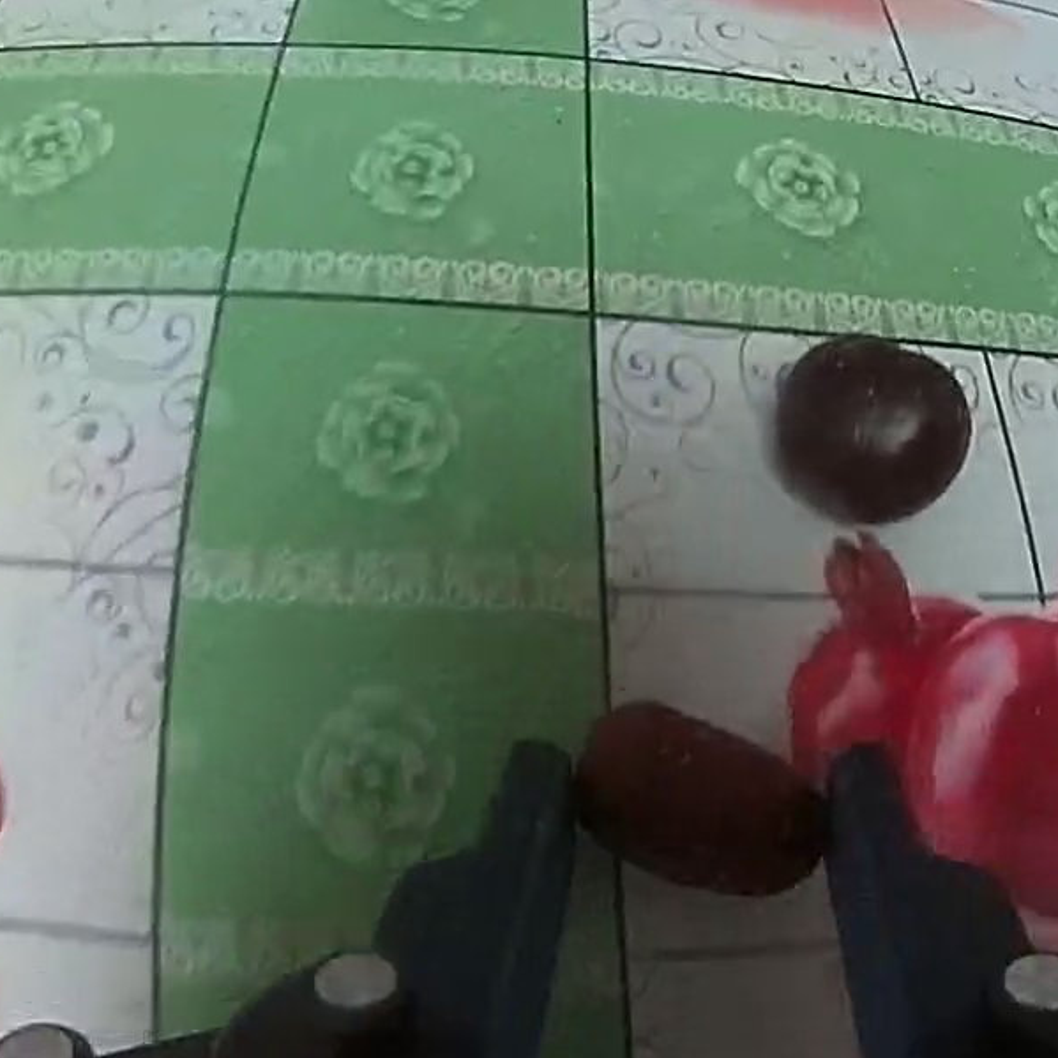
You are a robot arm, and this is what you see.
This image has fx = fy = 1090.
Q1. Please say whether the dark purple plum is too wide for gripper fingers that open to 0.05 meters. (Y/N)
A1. N.

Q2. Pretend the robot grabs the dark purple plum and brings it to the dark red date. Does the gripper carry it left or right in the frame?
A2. left

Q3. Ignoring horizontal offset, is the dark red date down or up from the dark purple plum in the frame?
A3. down

